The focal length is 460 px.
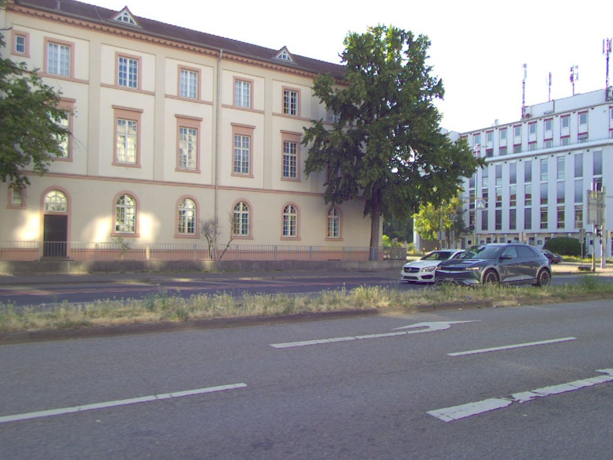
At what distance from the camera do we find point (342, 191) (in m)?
29.1

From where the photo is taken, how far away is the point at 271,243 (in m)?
30.1

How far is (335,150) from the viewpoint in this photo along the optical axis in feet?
95.3

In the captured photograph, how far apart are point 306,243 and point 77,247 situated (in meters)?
14.4

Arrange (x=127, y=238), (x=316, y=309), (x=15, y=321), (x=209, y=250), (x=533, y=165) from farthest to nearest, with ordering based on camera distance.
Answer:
(x=533, y=165), (x=209, y=250), (x=127, y=238), (x=316, y=309), (x=15, y=321)

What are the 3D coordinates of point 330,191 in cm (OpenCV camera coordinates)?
(152, -234, 2959)

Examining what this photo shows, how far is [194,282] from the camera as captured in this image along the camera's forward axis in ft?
57.2

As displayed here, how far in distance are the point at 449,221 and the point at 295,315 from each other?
7512 cm

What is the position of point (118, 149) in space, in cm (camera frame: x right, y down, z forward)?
(-1285, -529, 3097)

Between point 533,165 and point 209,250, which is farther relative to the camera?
point 533,165

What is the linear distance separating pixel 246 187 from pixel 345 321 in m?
21.6

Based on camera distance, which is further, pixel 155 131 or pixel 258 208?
pixel 258 208

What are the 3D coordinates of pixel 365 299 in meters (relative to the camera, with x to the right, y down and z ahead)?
(1.26, 1.44, 10.02)

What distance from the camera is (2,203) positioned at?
869 inches

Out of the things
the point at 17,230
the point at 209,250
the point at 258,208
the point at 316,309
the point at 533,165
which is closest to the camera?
the point at 316,309

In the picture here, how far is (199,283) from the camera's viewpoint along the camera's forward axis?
16.7 metres

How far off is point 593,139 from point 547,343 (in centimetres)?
7309

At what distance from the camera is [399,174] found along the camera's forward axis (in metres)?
28.6

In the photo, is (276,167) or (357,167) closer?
(357,167)

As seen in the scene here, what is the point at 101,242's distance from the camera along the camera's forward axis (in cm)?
2452

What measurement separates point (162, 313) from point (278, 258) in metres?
18.2

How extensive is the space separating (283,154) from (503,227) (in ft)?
191

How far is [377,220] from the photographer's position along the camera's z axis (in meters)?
34.9
